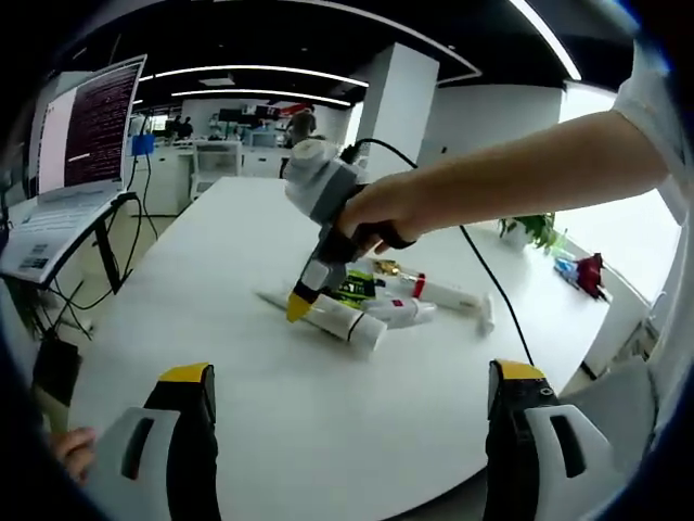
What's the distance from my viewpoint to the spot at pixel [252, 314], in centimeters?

27.7

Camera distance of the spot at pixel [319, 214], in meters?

0.214

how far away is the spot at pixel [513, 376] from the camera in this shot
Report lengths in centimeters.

7.6

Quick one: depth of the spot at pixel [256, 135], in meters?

2.895

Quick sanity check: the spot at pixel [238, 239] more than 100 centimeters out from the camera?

Nope.

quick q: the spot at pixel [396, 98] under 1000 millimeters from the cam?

Nope.

